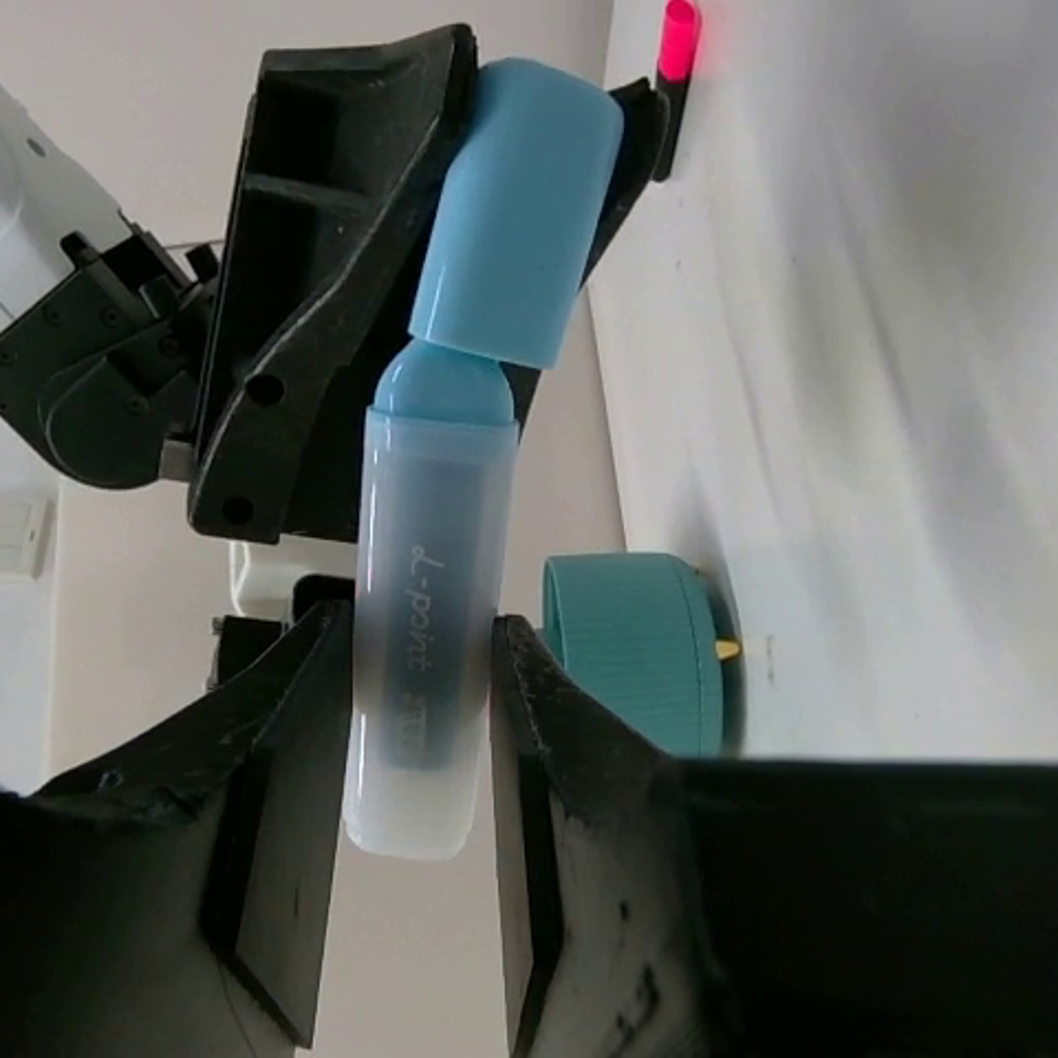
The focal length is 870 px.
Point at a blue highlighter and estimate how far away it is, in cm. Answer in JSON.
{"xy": [532, 170], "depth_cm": 12.2}
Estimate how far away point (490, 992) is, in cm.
64.3
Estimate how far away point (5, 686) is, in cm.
81.2
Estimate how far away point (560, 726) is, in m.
0.094
